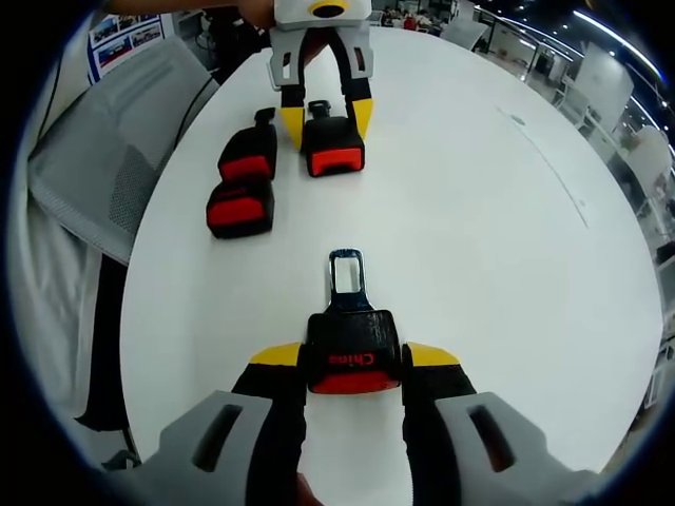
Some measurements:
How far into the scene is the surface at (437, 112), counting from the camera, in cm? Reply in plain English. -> That's 28.8 centimetres.
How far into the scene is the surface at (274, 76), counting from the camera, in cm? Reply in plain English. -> That's 14.6 centimetres.
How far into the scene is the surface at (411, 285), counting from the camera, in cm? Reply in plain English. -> That's 15.3 centimetres.
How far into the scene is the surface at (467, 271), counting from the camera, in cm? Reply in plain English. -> That's 16.0 centimetres.
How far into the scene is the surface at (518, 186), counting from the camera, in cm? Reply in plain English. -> That's 22.0 centimetres.
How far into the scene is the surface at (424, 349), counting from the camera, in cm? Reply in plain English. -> That's 9.7 centimetres.
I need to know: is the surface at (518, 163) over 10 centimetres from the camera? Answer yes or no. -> Yes.
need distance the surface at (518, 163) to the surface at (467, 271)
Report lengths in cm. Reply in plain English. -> About 24.4 centimetres.
